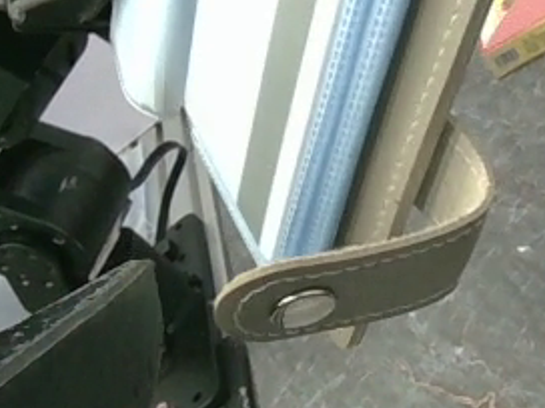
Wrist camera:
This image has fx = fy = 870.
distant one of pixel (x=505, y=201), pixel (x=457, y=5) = Pixel (x=505, y=201)
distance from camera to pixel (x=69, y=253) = 48.5 cm
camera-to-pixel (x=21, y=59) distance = 39.7 cm
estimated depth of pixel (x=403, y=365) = 41.2 cm
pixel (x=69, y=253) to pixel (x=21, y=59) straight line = 12.6 cm
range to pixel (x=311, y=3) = 14.3 cm
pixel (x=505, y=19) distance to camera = 51.5 cm
